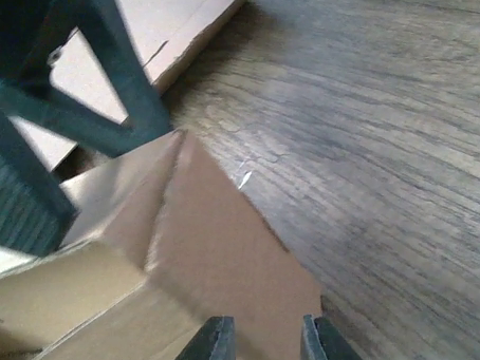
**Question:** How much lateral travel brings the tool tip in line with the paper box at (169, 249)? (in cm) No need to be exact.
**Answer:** left: 2 cm

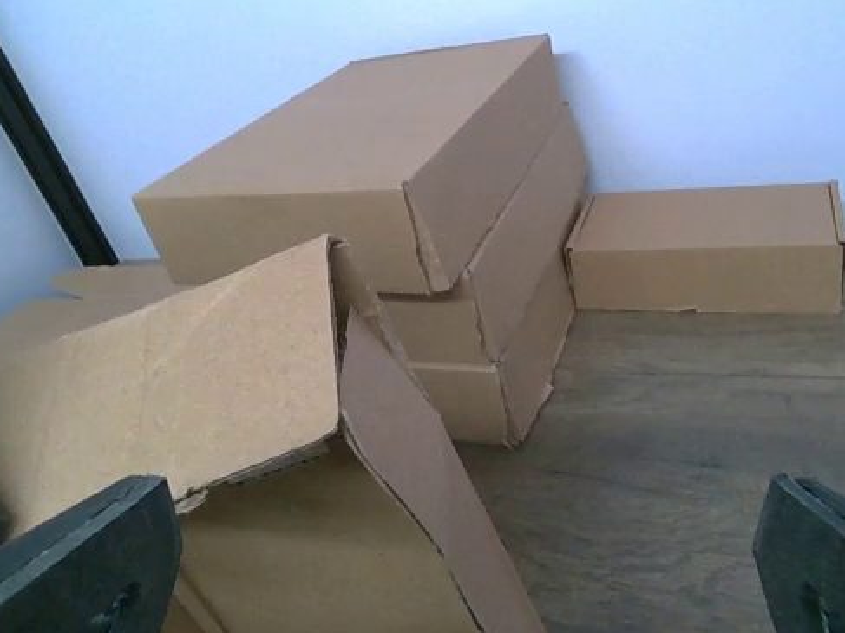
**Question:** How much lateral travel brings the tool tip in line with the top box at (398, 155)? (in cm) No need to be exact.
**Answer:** left: 3 cm

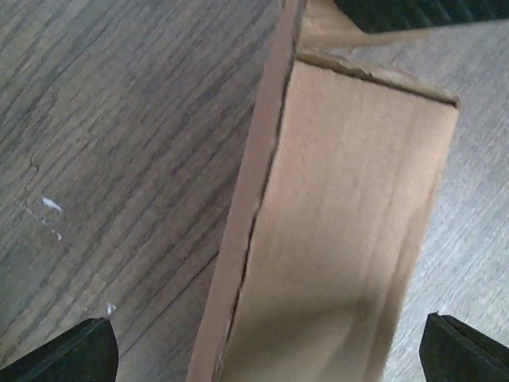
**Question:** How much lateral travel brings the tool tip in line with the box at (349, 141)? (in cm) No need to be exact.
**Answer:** right: 2 cm

